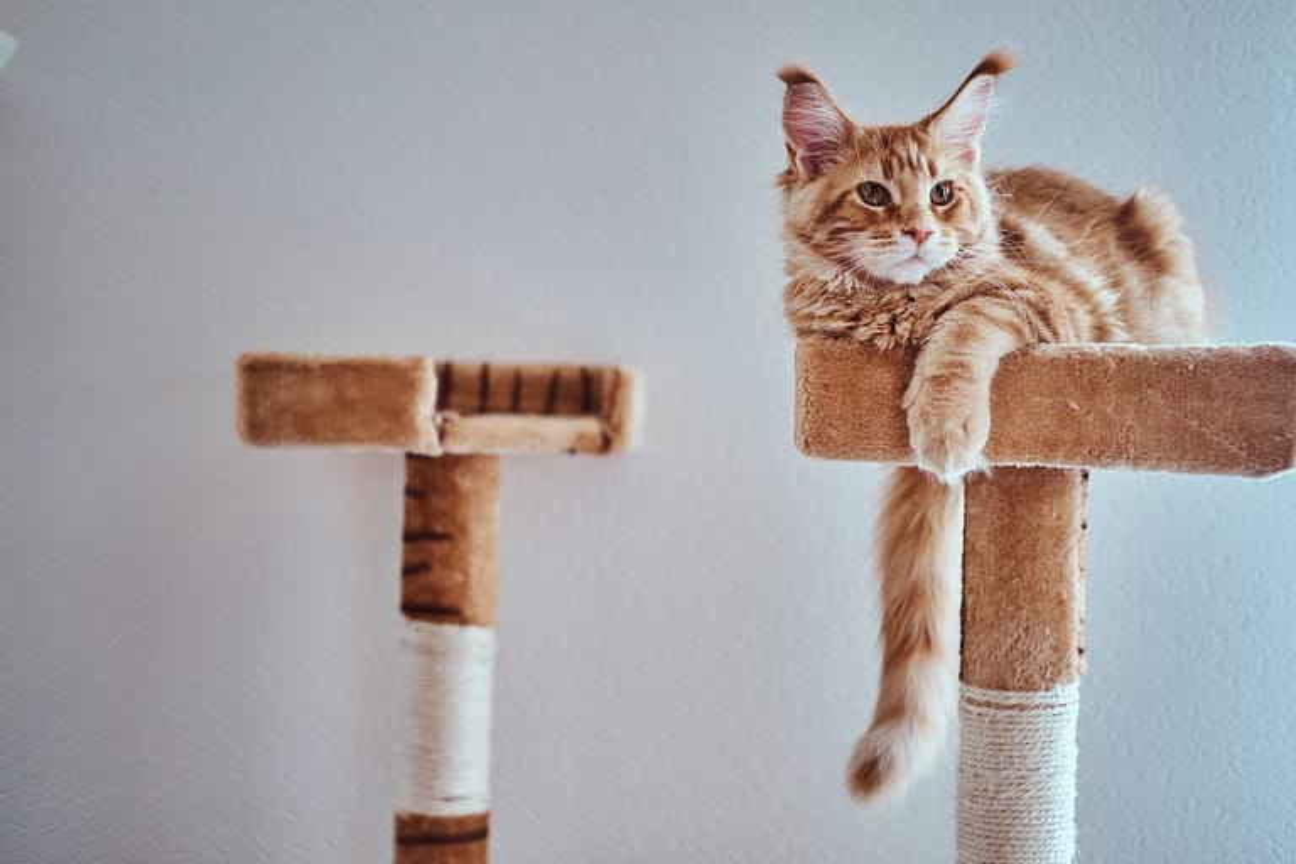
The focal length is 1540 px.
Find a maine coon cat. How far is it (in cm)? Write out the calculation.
Location: (961, 319)
Endpoints: (915, 775), (981, 61)
Size in pixels = sqrt((981 - 915)^2 + (775 - 61)^2) = 717 px
Real size: about 55.0 cm
Distance from the camera = focal length * real size / size in pixels = 1540 * 55.0 / 717 = 118.1 cm
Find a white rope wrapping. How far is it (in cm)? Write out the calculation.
Location: (444, 719)
Endpoints: (442, 815), (446, 625)
Size in pixels = sqrt((446 - 442)^2 + (815 - 625)^2) = 190 px
Real size: about 17.4 cm
Distance from the camera = focal length * real size / size in pixels = 1540 * 17.4 / 190 = 141.0 cm
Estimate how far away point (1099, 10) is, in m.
1.53
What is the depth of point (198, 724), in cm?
159.2
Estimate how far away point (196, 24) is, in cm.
156.8
